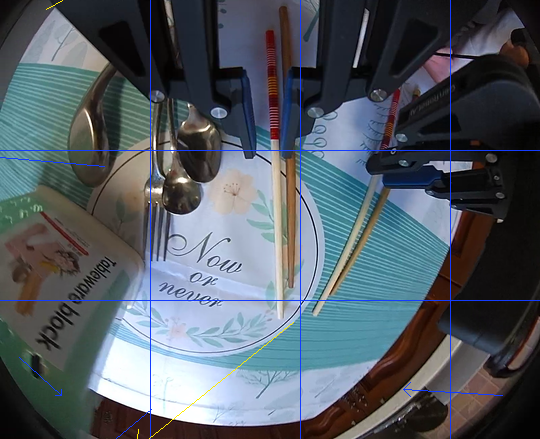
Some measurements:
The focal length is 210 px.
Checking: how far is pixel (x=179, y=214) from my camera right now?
119 millimetres
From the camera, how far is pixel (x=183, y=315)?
147 millimetres
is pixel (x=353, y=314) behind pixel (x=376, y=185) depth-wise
yep
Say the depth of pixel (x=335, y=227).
163 millimetres
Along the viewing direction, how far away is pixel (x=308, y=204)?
152 millimetres
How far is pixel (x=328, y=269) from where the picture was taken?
170 millimetres
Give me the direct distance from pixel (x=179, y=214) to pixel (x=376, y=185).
156 millimetres
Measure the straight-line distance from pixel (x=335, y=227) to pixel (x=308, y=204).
34 millimetres
